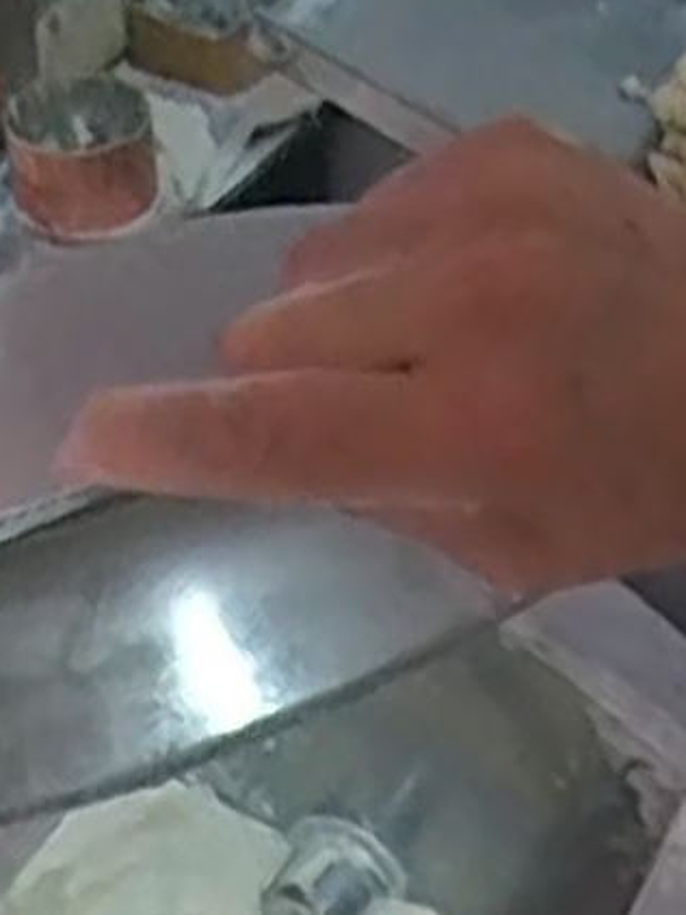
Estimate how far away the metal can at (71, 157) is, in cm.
118.2
